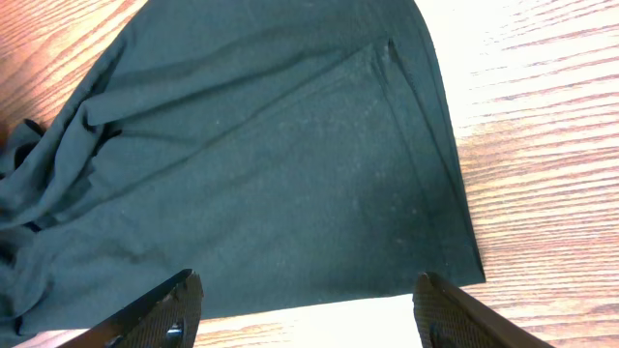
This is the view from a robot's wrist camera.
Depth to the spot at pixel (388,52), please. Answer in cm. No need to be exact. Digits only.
21
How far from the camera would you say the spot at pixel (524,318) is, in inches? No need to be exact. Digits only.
8
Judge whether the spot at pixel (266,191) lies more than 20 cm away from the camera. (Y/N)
Y
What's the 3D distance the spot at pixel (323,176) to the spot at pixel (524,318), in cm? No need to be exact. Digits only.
16
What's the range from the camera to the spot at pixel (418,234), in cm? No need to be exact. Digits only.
22
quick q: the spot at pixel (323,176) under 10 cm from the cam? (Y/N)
N
